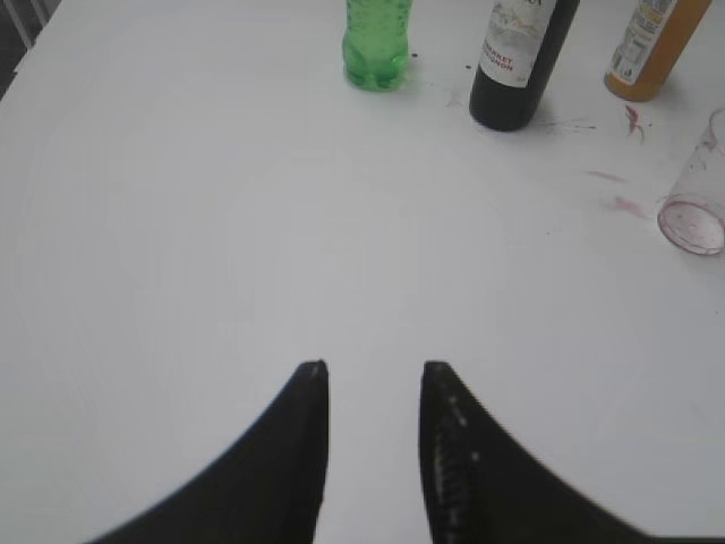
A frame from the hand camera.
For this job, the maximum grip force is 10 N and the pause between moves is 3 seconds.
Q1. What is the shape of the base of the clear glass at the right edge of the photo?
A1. Round

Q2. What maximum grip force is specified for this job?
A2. 10 N

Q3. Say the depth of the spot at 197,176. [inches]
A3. 16.9

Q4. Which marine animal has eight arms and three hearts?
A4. The octopus

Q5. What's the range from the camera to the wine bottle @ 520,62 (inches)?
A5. 16.9

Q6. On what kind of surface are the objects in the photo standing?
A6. A smooth white tabletop

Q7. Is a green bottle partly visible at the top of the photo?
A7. Yes, it is.

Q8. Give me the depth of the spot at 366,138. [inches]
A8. 18.6

